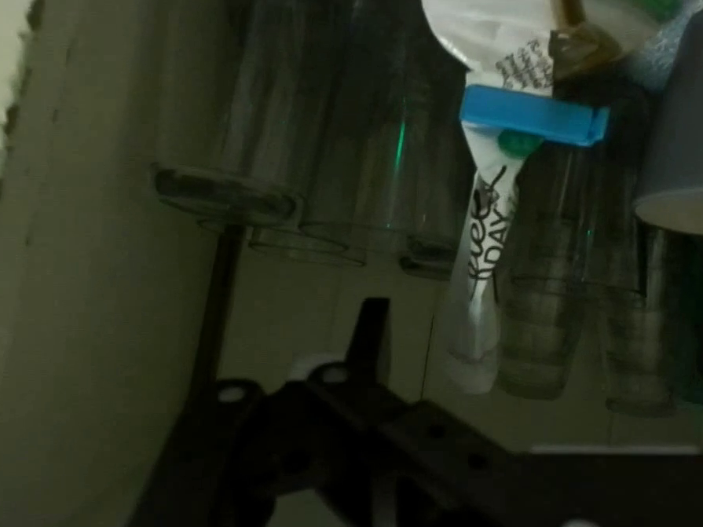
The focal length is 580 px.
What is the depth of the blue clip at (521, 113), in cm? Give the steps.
Real span ≈ 5.5 cm
Edges: (463, 103), (606, 129)
Span in the image = sqrt((606 - 463)^2 + (129 - 103)^2) = 145 px
Depth = focal length * real span / span in the image = 580 * 5.5 / 145 = 22.0 cm
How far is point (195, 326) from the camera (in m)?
0.395
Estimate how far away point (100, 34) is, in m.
0.197
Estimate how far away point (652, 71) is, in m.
0.348
